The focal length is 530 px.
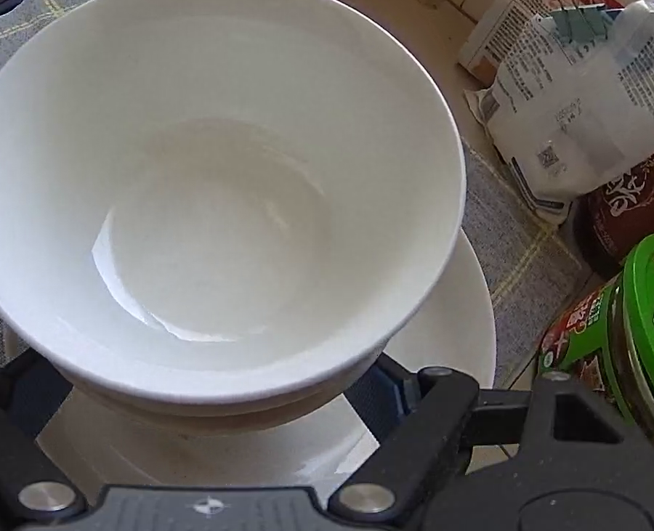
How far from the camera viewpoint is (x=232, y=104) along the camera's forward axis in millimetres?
140

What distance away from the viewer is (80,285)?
114mm

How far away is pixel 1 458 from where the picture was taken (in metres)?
0.060

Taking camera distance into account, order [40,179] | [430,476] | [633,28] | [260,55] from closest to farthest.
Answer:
[430,476] → [40,179] → [260,55] → [633,28]

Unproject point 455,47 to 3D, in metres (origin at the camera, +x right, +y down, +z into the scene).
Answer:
(0.101, -0.156, 0.370)

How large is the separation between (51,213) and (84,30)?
46 mm

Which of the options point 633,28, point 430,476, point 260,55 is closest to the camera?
point 430,476

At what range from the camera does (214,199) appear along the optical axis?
14.0 cm

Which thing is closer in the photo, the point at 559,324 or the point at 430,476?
the point at 430,476

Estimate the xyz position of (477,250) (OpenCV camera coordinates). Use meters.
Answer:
(0.081, -0.006, 0.280)

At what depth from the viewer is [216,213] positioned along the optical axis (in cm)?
13.9

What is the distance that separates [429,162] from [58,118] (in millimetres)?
86

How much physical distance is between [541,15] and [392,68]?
0.815 feet

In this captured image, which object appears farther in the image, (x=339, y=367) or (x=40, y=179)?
(x=40, y=179)

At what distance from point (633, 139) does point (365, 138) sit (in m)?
0.188

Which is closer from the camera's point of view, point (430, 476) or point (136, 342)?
point (430, 476)

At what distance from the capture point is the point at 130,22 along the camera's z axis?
117 millimetres

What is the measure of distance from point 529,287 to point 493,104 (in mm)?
115

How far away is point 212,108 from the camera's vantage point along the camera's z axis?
139mm

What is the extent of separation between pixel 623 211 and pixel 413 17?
21.1 centimetres

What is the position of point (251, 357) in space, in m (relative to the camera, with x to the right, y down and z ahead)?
(-0.017, 0.021, 0.123)

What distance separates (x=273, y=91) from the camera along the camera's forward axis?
13.8 cm

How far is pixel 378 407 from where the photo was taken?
0.370ft
